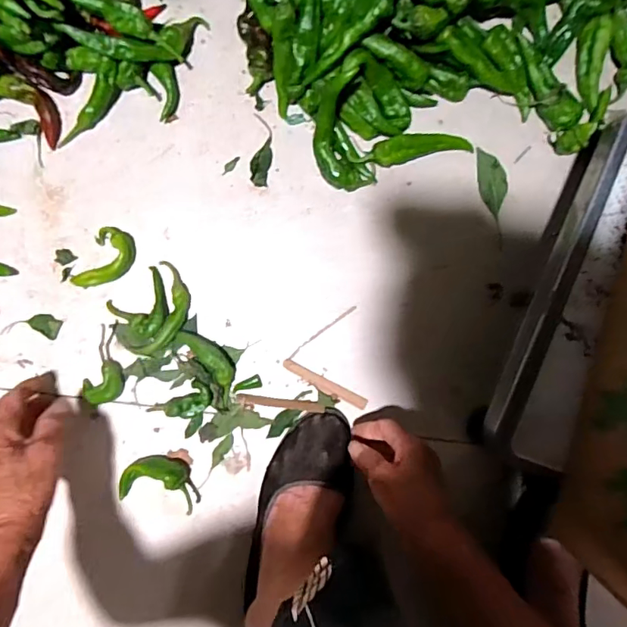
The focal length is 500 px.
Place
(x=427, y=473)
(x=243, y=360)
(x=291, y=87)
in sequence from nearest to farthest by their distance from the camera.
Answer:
(x=427, y=473), (x=291, y=87), (x=243, y=360)

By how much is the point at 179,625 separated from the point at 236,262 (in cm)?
39.2

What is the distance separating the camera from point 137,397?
51.7 centimetres

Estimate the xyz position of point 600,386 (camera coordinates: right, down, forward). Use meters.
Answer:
(0.234, 0.060, 0.402)

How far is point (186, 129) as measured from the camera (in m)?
0.50

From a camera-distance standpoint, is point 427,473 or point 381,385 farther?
point 381,385

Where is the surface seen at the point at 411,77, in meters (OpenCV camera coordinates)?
(0.091, -0.220, 0.460)

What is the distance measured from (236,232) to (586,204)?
0.33 meters

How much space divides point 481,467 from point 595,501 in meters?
0.14

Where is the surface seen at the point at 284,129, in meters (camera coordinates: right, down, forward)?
(-0.029, -0.186, 0.503)

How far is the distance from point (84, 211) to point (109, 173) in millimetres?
47

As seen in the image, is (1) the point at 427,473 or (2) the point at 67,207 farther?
(2) the point at 67,207

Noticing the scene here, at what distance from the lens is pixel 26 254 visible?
507mm

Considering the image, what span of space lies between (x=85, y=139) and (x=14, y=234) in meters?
0.12

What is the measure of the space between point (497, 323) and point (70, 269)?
443 mm

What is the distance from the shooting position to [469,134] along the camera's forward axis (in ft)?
1.67

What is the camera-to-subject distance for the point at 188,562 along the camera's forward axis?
531mm

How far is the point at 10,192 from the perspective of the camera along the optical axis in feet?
1.65

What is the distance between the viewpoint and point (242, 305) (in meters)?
0.52

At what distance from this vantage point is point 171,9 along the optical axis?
1.605ft

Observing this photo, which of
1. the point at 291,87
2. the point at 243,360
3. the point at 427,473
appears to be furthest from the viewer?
the point at 243,360

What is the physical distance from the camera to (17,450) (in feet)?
1.36
